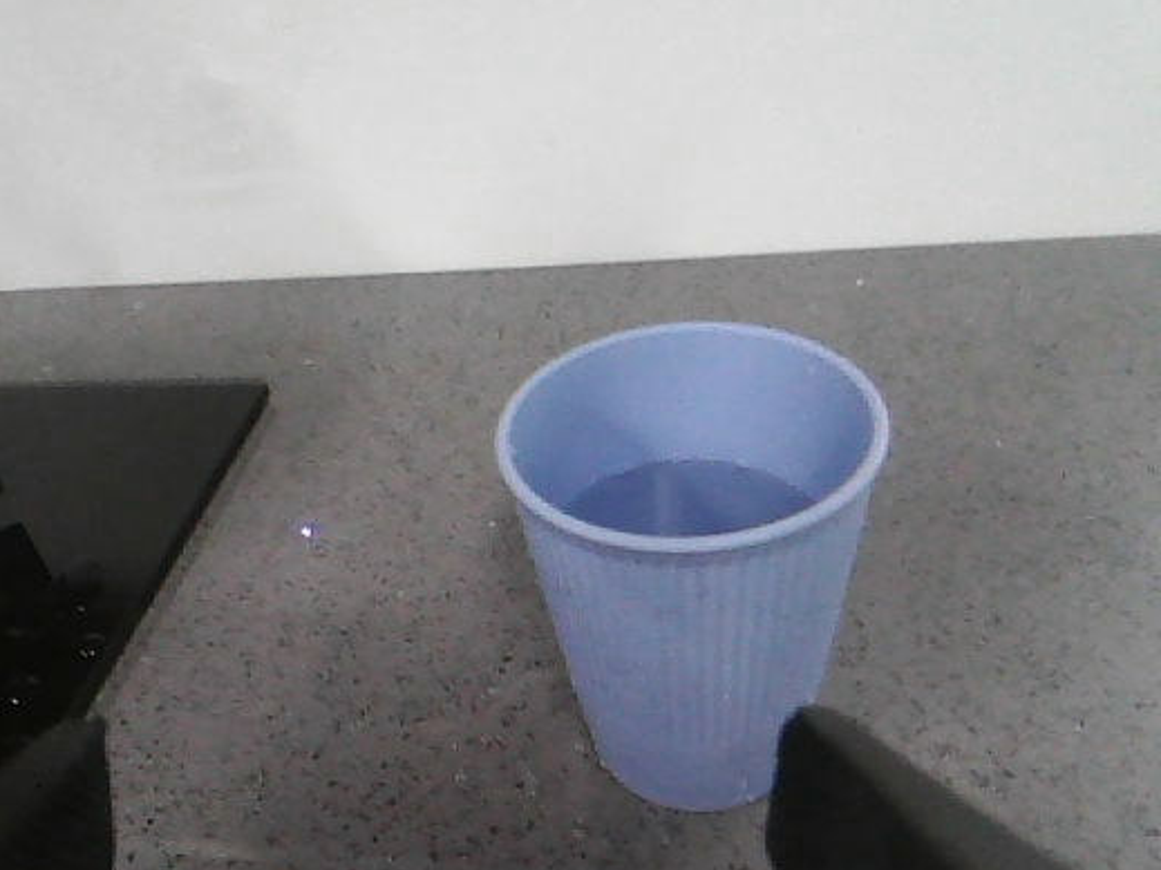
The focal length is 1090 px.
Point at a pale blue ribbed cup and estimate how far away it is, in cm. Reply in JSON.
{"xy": [696, 636], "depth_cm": 22.7}
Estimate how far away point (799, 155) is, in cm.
47.2
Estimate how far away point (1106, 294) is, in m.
0.43
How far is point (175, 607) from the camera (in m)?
0.38
